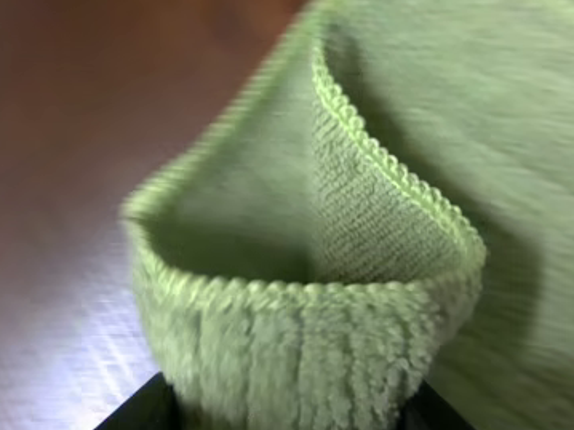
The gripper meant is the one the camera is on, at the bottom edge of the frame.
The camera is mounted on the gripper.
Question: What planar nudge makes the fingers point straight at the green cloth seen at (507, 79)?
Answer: 5.2 cm right, 5.2 cm up

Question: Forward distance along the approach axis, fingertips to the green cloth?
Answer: About 5.1 cm

